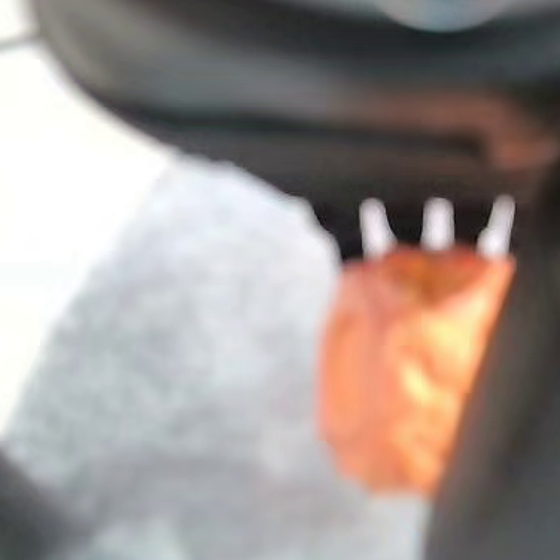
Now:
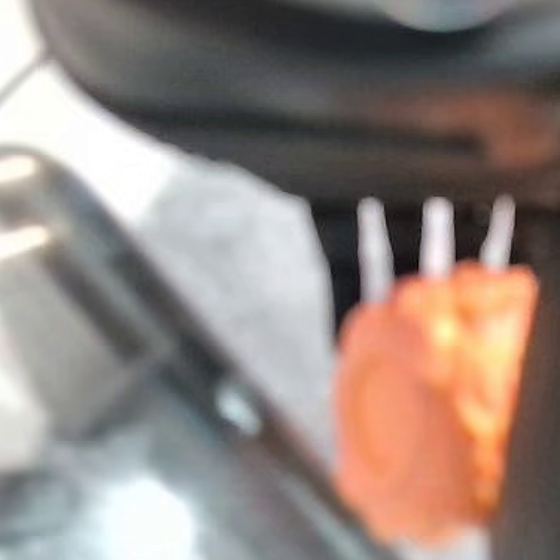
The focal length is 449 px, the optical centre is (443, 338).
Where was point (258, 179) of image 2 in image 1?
on the gripper
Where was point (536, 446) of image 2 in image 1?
on the gripper
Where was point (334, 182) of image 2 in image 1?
on the gripper
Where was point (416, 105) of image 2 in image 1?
on the gripper
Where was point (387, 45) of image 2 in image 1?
on the gripper
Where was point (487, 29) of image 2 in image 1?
on the gripper
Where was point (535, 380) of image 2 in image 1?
on the gripper
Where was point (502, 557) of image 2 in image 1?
on the gripper
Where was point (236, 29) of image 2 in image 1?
on the gripper
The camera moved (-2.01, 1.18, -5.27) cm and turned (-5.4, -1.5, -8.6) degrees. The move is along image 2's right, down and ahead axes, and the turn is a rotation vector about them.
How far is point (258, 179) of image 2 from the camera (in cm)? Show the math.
In image 1: it moves with the camera, so can't triangulate
Depth by eye ~ 7.1 cm
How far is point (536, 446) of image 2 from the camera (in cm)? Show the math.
In image 1: it moves with the camera, so can't triangulate
Depth by eye ~ 6.7 cm
